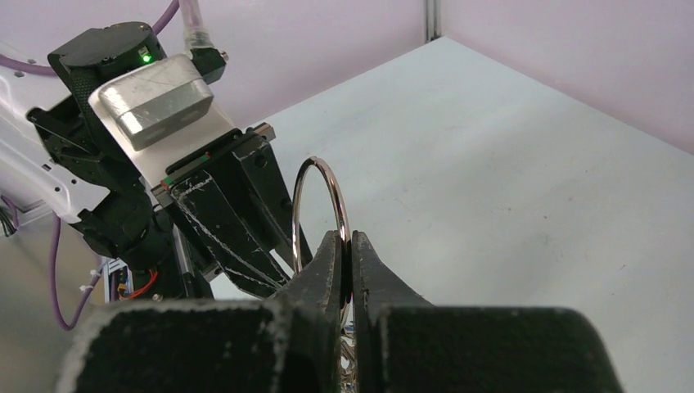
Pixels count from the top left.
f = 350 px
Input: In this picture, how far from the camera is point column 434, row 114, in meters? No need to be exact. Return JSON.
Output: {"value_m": 0.68}
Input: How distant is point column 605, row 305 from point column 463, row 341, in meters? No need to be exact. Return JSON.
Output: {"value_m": 0.48}
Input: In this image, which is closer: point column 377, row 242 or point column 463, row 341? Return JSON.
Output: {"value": "point column 463, row 341"}
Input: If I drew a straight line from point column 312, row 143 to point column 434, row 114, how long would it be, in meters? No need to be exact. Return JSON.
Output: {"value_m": 0.24}
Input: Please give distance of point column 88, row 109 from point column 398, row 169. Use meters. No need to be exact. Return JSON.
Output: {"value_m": 0.45}
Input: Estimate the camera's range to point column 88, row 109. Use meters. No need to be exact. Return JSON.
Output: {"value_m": 0.23}
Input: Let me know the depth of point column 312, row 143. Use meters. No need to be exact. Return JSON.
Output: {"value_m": 0.68}
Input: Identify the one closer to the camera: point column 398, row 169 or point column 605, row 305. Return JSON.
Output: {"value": "point column 605, row 305"}
